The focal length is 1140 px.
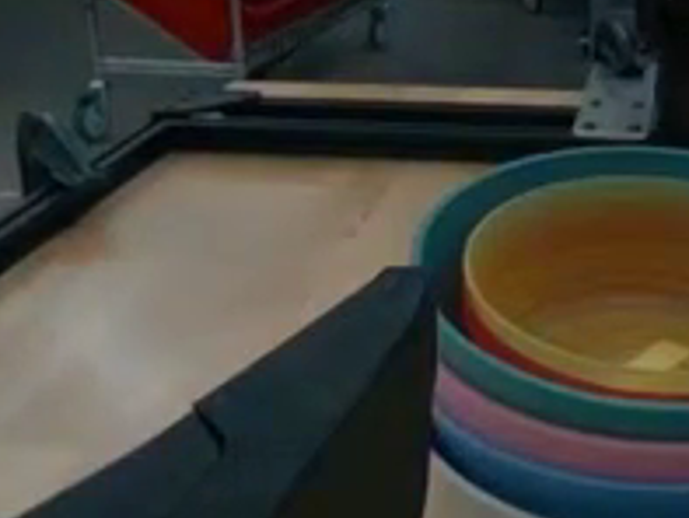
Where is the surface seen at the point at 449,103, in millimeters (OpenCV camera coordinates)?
(81, -118, 850)

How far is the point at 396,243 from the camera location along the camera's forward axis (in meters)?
0.649

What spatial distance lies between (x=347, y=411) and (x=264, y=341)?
0.479m

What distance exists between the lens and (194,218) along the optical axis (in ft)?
2.310

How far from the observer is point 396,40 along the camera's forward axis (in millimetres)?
3947

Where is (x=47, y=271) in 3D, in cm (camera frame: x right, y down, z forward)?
(-15.3, 0.4, 64.8)

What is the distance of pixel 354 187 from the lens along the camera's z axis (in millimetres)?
738

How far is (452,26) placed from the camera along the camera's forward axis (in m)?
4.086

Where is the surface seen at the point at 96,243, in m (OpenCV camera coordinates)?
(-0.135, -0.011, 0.679)

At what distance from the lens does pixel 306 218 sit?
0.692 meters

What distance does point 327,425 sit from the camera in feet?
0.247

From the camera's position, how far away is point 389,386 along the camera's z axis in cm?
8.5

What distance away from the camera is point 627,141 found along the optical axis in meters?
0.733
